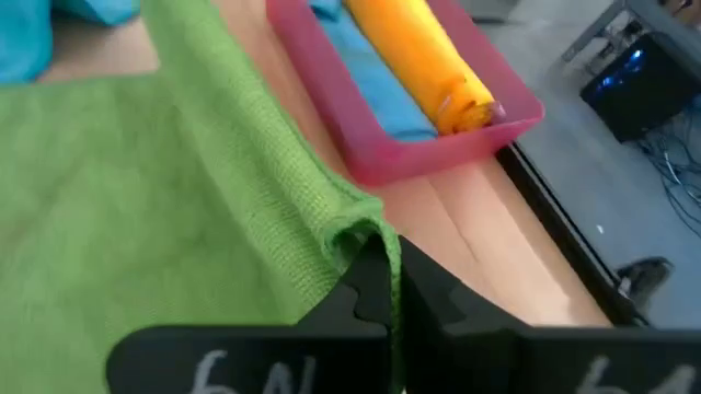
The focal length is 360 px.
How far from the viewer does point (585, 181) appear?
1918 mm

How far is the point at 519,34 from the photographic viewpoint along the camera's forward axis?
2612 mm

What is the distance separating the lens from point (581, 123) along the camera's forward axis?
2.232 m

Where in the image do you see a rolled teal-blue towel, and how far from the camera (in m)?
(367, 81), 0.315 m

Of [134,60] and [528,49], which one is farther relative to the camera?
[528,49]

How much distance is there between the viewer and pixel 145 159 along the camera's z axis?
0.236 meters

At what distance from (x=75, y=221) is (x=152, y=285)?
0.193 feet

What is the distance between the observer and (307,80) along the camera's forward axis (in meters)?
0.321

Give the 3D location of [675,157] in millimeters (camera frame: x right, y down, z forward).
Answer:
(2097, -257, 2275)

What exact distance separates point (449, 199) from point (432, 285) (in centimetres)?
25.4

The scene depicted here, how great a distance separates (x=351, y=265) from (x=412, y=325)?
0.75 inches

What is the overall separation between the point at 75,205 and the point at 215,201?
78 mm

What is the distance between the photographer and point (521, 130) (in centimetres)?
32.0

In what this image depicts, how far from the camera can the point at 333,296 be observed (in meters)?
0.069

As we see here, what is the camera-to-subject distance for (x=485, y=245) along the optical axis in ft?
0.993

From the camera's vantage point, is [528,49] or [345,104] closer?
[345,104]

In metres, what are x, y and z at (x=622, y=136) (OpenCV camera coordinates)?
(1.773, -0.395, 2.296)
